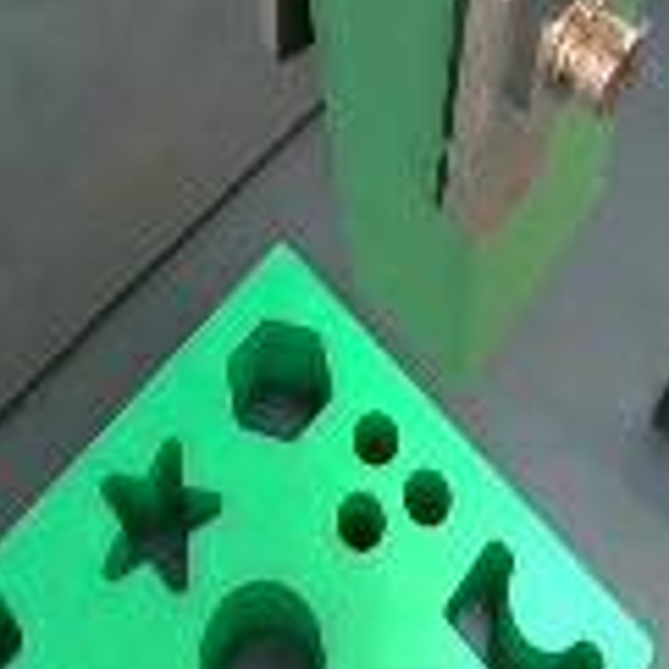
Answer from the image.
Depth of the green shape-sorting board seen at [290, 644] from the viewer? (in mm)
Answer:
Approx. 417 mm
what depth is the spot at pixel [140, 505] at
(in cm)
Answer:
Approx. 41.6 cm
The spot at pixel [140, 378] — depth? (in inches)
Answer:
Approx. 18.7 in
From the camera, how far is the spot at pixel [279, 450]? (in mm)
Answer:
Approx. 405 mm
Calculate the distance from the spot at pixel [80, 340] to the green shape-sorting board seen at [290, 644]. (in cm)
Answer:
Approx. 17.4 cm
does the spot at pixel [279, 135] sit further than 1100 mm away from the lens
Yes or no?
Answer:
No
